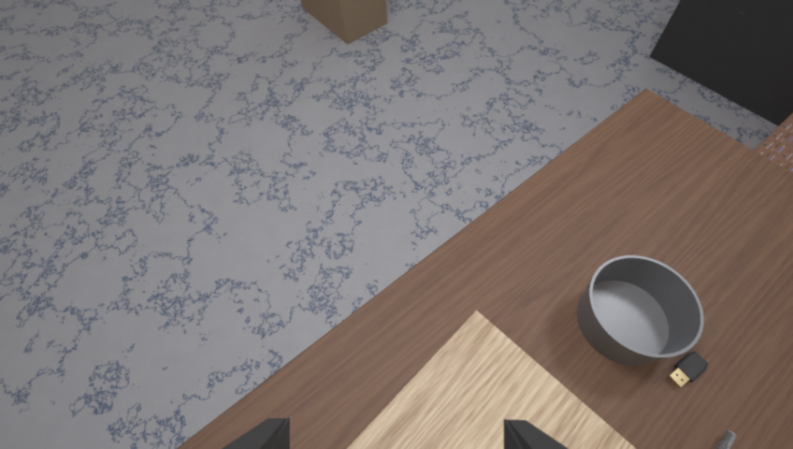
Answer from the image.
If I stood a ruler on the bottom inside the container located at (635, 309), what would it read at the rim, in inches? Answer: 2 inches.
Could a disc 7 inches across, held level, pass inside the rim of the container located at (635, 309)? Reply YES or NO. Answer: NO.
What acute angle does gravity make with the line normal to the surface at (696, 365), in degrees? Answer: 1°.
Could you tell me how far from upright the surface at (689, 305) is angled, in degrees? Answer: 5°.
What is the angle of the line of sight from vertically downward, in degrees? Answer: 31°.
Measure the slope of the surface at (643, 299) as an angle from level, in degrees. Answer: 0°.
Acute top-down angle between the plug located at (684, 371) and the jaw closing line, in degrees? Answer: 34°.
